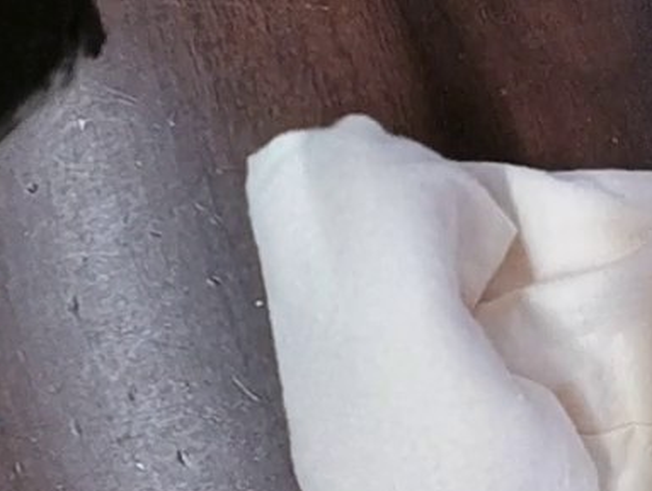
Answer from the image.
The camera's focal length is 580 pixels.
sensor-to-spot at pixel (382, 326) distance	63 mm
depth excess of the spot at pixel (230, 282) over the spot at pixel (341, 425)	37 mm
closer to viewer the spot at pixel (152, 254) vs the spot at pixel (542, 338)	the spot at pixel (542, 338)
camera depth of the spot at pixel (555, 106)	97 mm
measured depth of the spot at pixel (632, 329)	77 mm
